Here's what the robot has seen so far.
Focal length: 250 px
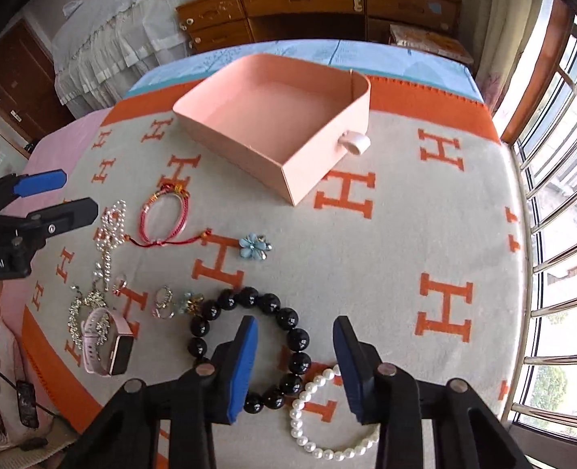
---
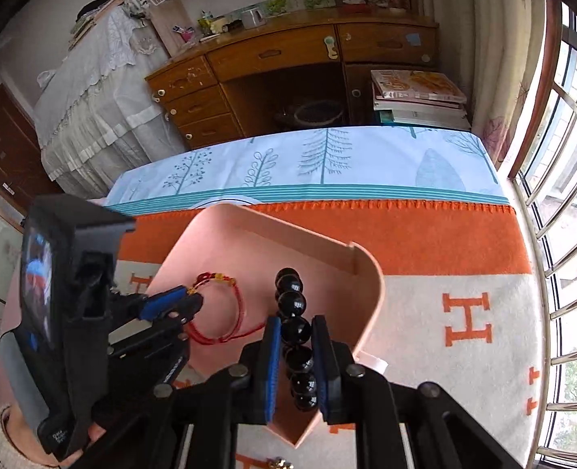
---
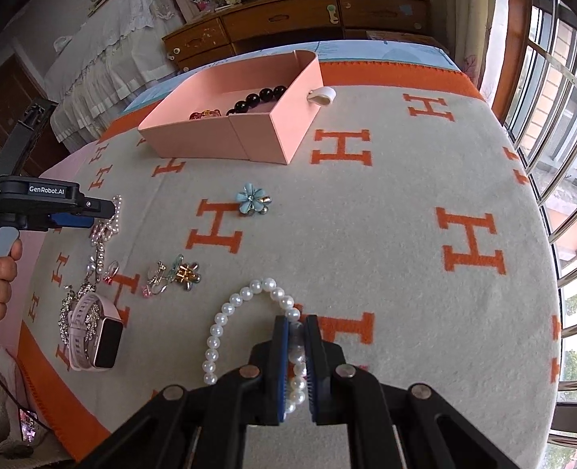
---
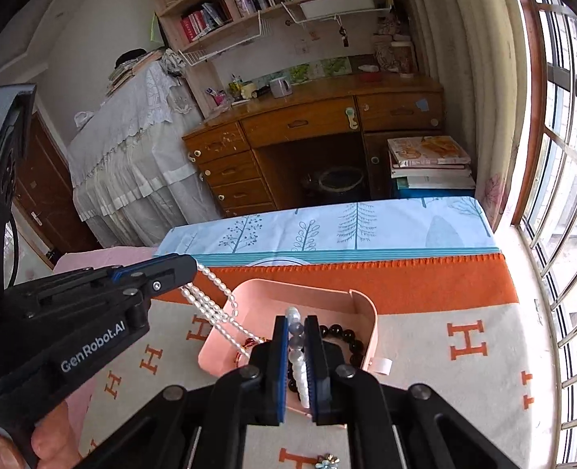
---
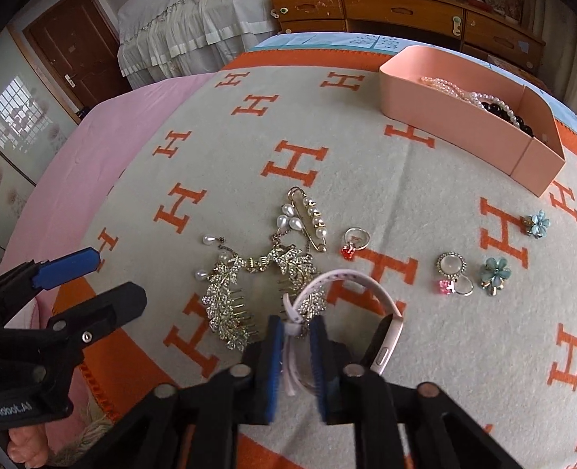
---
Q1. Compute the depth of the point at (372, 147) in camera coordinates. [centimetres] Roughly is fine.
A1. The depth is 19 cm.

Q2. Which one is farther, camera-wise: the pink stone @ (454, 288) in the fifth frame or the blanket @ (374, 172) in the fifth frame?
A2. The blanket is the more distant one.

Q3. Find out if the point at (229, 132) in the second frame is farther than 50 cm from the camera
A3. Yes.

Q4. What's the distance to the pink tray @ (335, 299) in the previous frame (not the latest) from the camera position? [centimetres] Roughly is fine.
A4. 26 cm or so.

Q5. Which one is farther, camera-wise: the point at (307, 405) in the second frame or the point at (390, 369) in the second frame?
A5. My answer is the point at (390, 369) in the second frame.

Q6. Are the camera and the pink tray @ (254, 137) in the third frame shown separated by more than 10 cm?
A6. Yes.

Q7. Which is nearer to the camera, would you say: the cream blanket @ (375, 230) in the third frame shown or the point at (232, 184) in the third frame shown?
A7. The cream blanket @ (375, 230) in the third frame shown is closer to the camera.

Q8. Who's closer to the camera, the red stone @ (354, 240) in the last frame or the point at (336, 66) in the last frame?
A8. The nearer one is the red stone @ (354, 240) in the last frame.

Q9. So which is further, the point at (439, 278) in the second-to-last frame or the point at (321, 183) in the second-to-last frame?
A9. The point at (321, 183) in the second-to-last frame is farther.

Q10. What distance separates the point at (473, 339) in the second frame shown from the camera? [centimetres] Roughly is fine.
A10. 14 cm, roughly.

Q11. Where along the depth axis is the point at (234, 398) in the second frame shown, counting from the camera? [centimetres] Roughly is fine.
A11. The depth is 6 cm.

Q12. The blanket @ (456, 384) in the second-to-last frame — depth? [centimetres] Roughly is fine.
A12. Approximately 17 cm.

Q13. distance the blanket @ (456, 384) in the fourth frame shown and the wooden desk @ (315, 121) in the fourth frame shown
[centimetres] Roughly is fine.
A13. Close to 95 cm.

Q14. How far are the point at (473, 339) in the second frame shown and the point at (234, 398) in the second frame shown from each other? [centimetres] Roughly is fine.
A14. Just about 18 cm.

